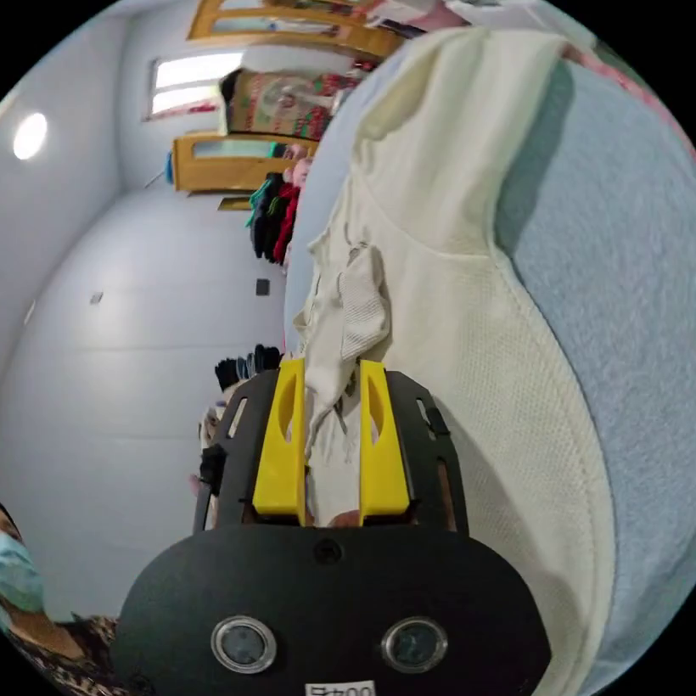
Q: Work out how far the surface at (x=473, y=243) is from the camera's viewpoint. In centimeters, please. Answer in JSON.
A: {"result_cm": 12.8}
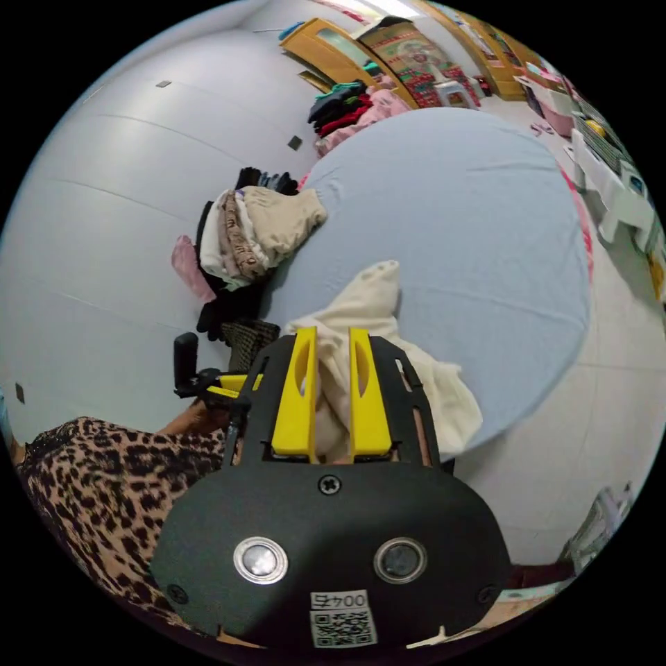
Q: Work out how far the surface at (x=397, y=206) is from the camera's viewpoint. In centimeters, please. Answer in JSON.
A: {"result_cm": 39.5}
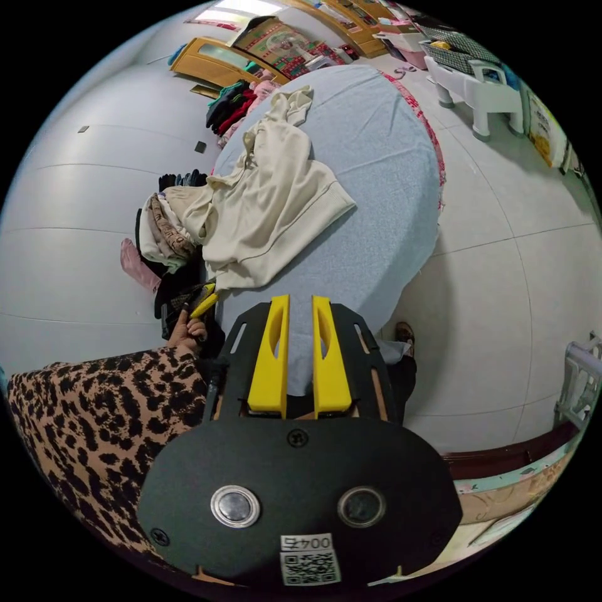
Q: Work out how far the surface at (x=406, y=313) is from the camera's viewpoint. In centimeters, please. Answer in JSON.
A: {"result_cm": 93.7}
